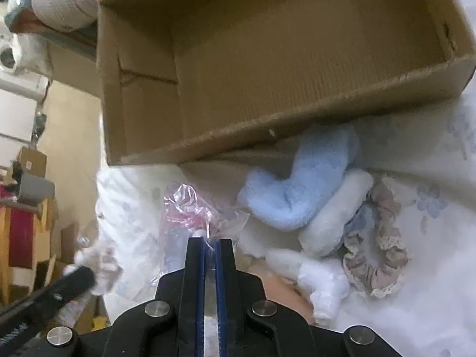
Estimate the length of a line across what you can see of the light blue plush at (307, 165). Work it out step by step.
Real size: about 8.1 cm
Endpoints: (259, 218), (346, 124)
Size in pixels = sqrt((346 - 259)^2 + (218 - 124)^2) = 128 px
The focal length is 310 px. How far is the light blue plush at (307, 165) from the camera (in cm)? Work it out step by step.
Depth = focal length * real size / size in pixels = 310 * 8.1 / 128 = 19.6 cm
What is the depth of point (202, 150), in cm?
24.9
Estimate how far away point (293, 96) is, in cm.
25.6
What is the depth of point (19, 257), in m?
1.45
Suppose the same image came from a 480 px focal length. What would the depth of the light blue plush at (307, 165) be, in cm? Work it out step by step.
Depth = focal length * real size / size in pixels = 480 * 8.1 / 128 = 30.4 cm
